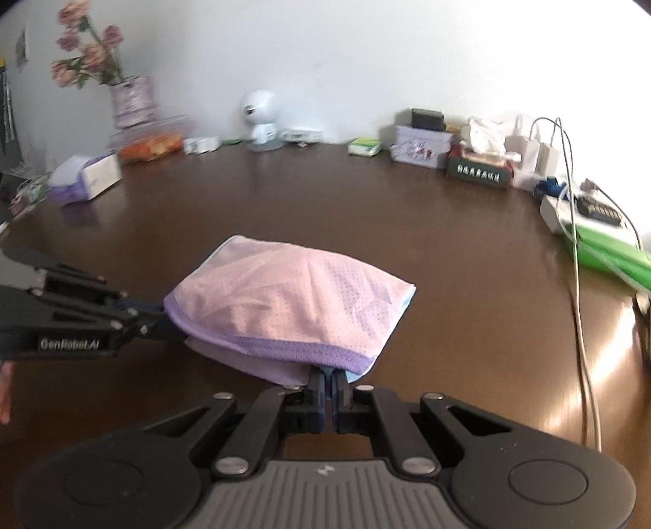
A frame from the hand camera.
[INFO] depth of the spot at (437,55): 46 cm.
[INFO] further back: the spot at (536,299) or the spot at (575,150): The spot at (575,150).
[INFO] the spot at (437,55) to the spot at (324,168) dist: 30 cm.
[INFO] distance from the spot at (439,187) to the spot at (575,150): 30 cm.
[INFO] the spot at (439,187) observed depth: 44 cm.
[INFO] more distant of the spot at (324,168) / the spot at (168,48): The spot at (168,48).
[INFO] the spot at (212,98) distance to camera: 71 cm.
